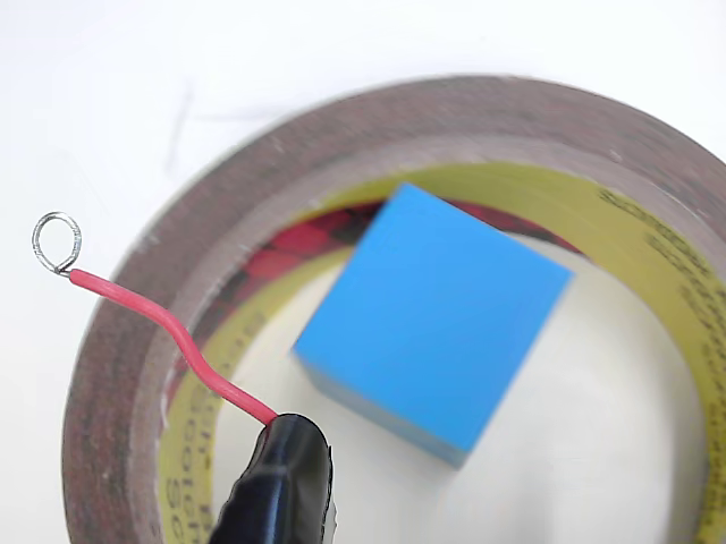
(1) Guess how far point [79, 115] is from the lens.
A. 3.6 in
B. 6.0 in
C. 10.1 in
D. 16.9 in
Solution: C
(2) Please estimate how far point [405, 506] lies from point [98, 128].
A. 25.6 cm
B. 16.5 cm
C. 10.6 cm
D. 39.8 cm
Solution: B
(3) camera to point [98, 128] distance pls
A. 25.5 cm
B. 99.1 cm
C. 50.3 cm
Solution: A
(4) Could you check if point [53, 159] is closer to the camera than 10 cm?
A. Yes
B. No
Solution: B
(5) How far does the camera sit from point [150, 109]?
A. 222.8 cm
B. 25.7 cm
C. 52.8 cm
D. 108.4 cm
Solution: B
